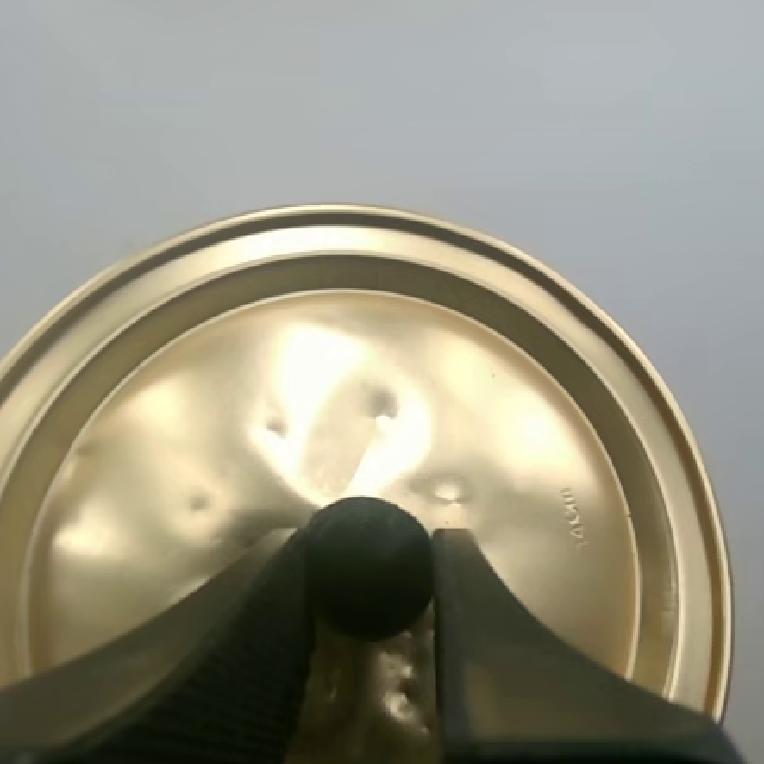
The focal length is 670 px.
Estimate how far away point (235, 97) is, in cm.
35.4
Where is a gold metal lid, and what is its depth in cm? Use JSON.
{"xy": [295, 359], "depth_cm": 14.9}
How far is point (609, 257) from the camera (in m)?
0.370
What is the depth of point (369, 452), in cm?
14.6
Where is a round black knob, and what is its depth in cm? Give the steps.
Pixel: (368, 547)
Edge pixels: (369, 499), (369, 638)
Size in pixels = 638 - 499 = 139 px
True size ≈ 2.5 cm
Distance = focal length · true size / size in pixels = 670 · 2.5 / 139 = 12.1 cm
